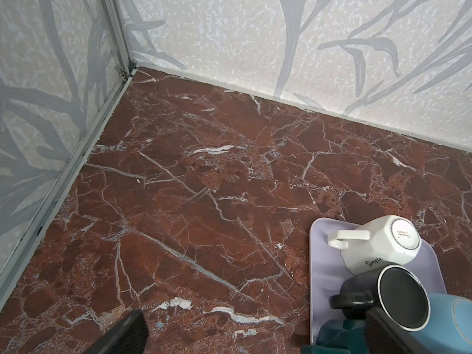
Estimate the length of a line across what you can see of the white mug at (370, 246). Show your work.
Real size: about 12.4 cm
Edge pixels: (342, 256), (417, 232)
Size in pixels = sqrt((417 - 342)^2 + (256 - 232)^2) = 79 px
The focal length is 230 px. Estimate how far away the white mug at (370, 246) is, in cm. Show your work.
Depth = focal length * real size / size in pixels = 230 * 12.4 / 79 = 36.1 cm
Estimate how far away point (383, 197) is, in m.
0.516
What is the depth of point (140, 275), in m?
0.346
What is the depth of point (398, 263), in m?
0.343
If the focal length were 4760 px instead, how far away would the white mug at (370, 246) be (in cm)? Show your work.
Depth = focal length * real size / size in pixels = 4760 * 12.4 / 79 = 747.1 cm
